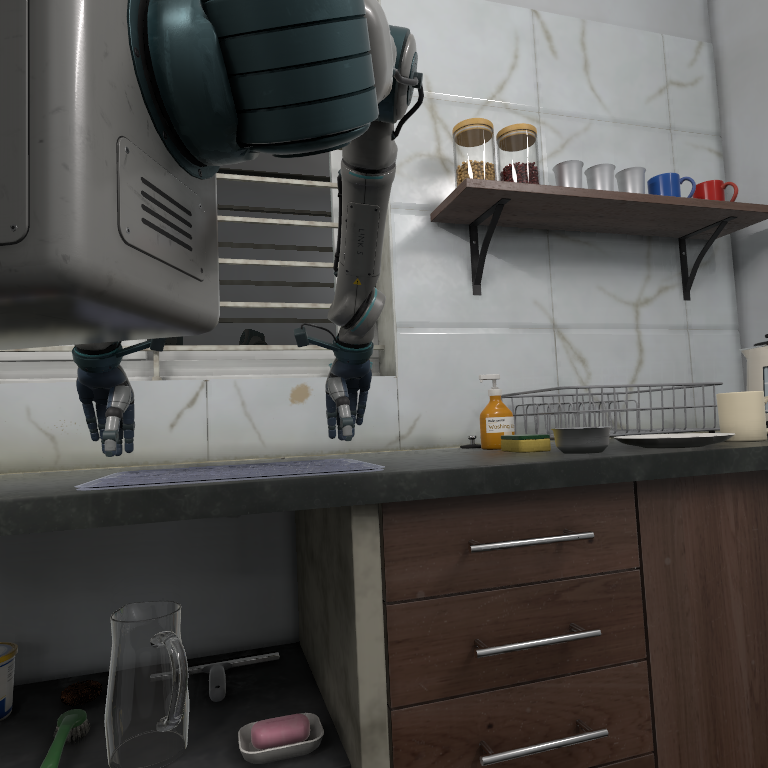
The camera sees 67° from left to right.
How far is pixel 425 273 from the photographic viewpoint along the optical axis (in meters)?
1.458

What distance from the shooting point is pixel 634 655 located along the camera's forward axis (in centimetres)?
90.5

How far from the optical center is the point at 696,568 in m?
0.953

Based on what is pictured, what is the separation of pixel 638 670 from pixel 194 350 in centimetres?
110.4

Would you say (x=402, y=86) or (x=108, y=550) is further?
(x=108, y=550)

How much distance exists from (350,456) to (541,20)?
4.435 ft

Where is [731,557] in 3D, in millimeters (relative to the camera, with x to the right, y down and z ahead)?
(591, 295, 976)

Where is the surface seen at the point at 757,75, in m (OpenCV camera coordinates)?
(1.084, -0.895, 1.666)

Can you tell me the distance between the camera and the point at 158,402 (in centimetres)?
125.0

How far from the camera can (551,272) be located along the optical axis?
1.567 m

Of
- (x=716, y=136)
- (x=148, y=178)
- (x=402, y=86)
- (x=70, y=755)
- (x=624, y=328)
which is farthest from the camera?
(x=716, y=136)

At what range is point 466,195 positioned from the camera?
1310mm

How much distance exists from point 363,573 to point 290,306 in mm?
822

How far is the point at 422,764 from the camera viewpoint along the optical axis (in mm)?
793

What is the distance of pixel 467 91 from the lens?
1538 mm

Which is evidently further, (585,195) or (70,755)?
(585,195)

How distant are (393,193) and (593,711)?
1176mm

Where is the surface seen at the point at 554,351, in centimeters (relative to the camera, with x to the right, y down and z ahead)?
(46.0, -8.8, 154.9)

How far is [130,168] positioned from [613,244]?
1.561 m

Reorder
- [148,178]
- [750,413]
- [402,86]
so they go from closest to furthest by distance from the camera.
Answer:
[148,178], [402,86], [750,413]

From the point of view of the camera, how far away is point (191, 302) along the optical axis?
38.2 cm

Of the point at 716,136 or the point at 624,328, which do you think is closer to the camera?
the point at 624,328

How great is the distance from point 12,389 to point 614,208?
1433mm
